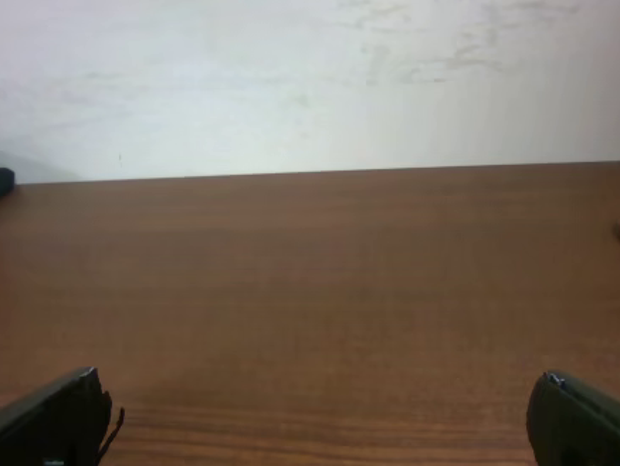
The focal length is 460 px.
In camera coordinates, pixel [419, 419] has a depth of 28.2 centimeters.
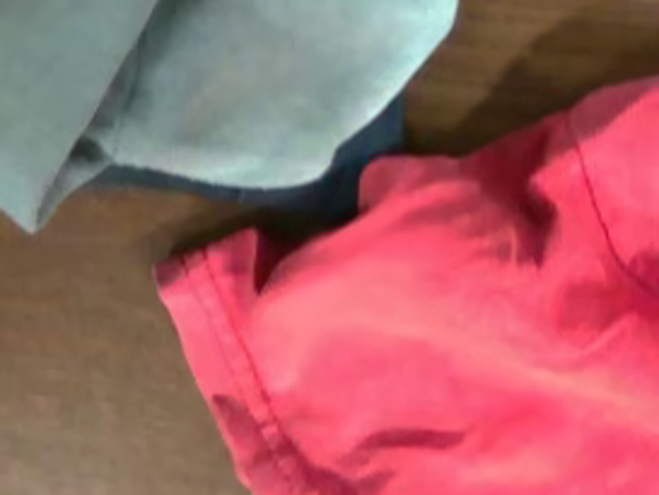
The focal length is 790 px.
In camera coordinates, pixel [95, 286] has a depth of 22.5 centimeters.
